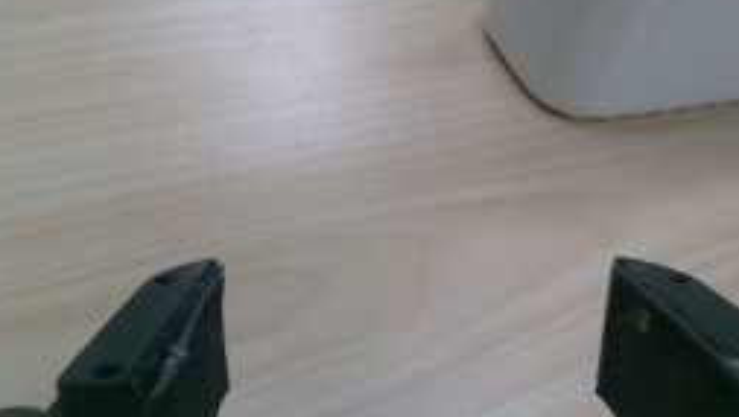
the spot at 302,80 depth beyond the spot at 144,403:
14.2cm
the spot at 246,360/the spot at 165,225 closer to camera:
The spot at 246,360
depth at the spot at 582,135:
20.8cm
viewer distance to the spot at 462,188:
18.5cm
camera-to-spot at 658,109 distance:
21.2cm
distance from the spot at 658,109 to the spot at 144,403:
19.5cm
